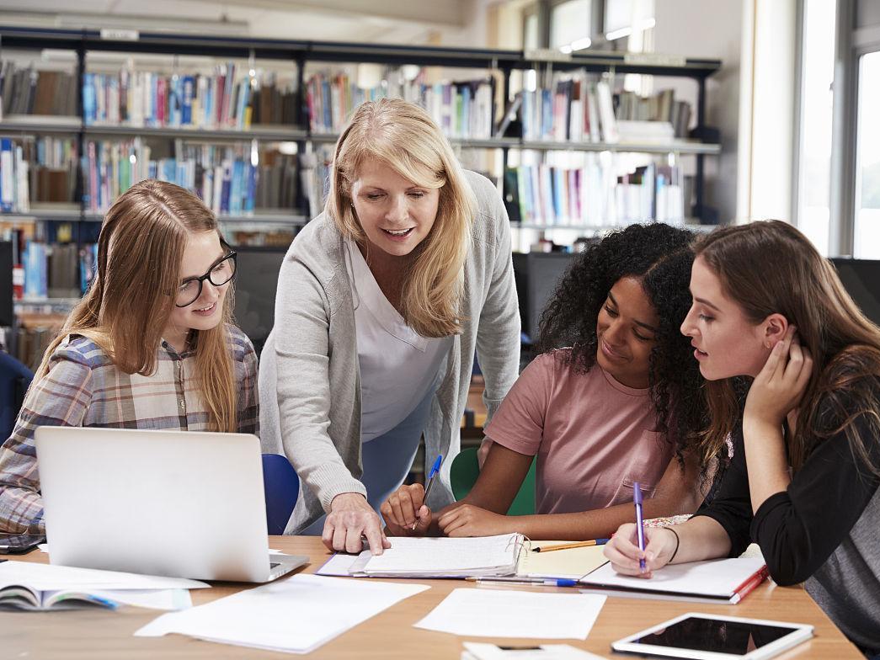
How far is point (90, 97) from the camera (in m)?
5.262
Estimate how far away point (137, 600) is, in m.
1.282
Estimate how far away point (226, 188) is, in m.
5.430
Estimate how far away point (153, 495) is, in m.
1.294
